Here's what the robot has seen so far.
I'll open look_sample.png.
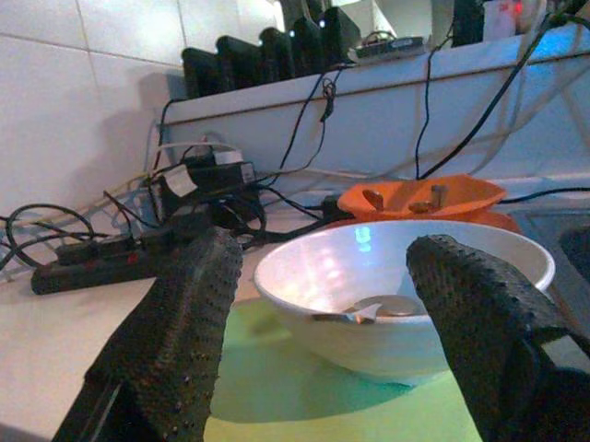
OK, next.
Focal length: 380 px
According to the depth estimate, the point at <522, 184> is 54.7 cm from the camera.
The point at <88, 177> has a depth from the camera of 62.0 cm.
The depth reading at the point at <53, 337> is 33.7 cm.
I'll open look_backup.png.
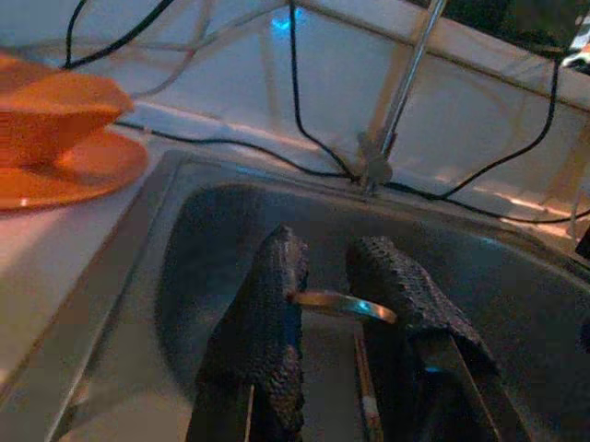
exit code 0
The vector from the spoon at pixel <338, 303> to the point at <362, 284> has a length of 1.5 cm.
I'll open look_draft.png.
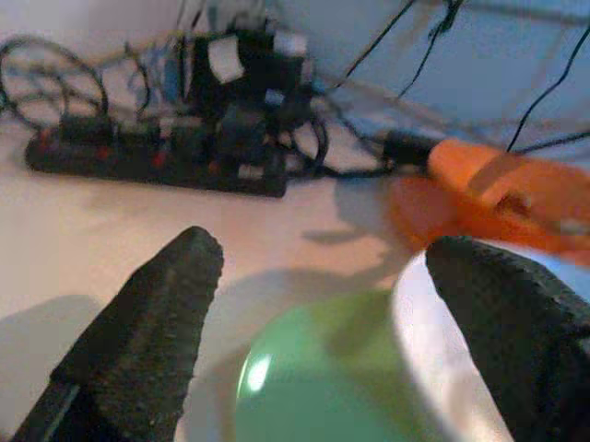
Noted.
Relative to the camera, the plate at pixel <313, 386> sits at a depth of 18.8 cm.
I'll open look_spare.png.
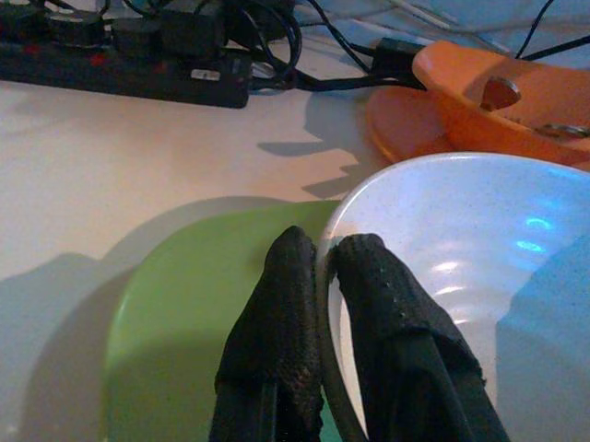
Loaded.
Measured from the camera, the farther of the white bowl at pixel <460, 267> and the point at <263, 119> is the point at <263, 119>.
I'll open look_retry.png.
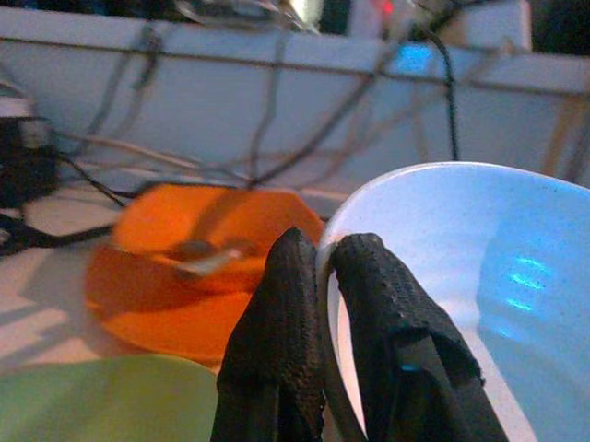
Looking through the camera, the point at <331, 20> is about 46.7 cm away.
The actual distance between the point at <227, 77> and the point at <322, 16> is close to 14.3 cm.
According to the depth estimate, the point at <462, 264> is 15.8 cm from the camera.
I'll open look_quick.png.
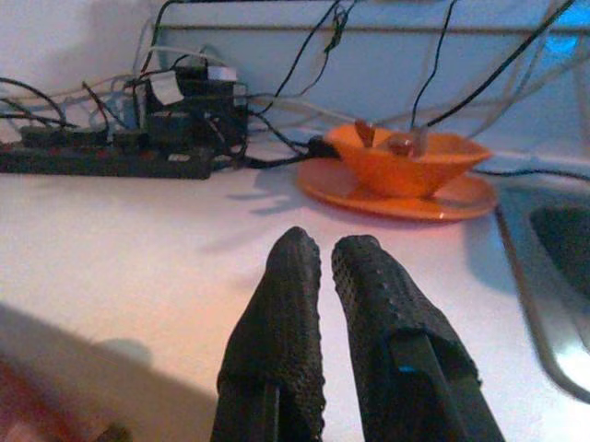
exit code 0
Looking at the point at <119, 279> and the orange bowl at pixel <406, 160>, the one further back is the orange bowl at pixel <406, 160>.
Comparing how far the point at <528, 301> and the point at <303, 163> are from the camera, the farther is the point at <303, 163>.
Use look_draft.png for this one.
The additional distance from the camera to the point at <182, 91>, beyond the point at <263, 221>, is 20.5 cm.
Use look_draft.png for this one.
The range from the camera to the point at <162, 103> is 53.2 cm.
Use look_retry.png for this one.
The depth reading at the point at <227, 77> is 47.5 cm.
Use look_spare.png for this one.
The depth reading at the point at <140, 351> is 13.2 cm.
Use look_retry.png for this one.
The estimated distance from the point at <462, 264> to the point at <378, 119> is 34.2 cm.
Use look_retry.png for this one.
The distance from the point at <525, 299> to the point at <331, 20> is 42.8 cm.
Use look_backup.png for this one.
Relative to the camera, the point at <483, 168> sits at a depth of 57.4 cm.
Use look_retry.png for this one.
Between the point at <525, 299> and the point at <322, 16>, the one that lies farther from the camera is the point at <322, 16>.
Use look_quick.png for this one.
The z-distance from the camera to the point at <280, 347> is 6.0 cm.
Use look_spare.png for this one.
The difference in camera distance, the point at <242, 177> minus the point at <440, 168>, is 11.6 cm.
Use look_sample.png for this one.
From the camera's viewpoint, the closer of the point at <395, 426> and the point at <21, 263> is the point at <395, 426>.
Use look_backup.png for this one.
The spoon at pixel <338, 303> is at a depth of 6.8 cm.
